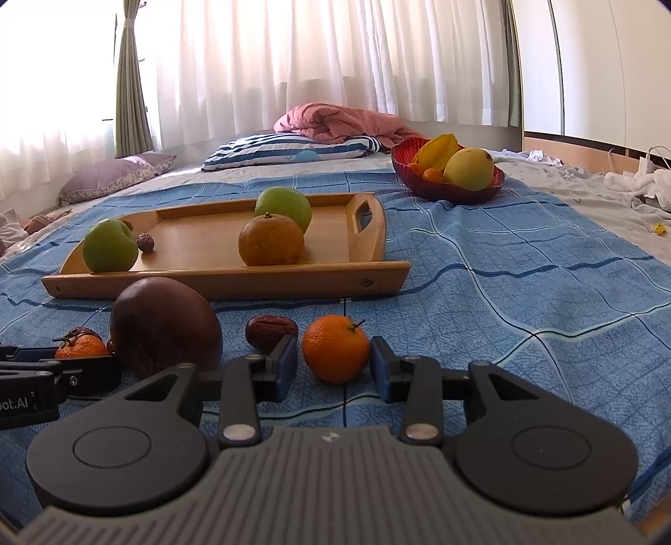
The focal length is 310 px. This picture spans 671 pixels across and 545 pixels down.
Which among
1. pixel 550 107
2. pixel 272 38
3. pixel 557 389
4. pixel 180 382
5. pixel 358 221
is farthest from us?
pixel 272 38

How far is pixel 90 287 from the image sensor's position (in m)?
0.234

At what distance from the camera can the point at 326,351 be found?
5.06 inches

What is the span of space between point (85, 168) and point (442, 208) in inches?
62.44

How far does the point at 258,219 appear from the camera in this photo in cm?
24.5

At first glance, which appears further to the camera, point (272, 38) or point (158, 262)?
point (272, 38)

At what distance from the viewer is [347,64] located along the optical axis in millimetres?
1471

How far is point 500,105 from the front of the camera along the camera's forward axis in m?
1.477

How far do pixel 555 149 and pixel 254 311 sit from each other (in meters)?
1.531

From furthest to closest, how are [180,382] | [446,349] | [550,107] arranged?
[550,107] > [446,349] > [180,382]

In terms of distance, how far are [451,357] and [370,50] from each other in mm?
1759

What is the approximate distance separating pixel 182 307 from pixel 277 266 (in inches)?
3.88

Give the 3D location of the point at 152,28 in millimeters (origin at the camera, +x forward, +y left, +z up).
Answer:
(1247, 1110, 1467)

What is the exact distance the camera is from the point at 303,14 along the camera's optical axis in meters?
1.309

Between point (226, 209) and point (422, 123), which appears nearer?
point (226, 209)

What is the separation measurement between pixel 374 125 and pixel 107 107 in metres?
1.574

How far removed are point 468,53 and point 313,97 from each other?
952 mm

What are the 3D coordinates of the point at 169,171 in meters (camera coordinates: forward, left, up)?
(1.545, 0.927, 0.546)

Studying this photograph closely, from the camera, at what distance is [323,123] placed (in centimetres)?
112.9

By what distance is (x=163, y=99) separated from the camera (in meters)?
1.479

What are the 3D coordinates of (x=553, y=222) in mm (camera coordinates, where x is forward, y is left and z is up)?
(350, -303, 62)

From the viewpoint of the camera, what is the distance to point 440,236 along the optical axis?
314 mm

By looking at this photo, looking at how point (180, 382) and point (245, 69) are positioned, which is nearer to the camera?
point (180, 382)
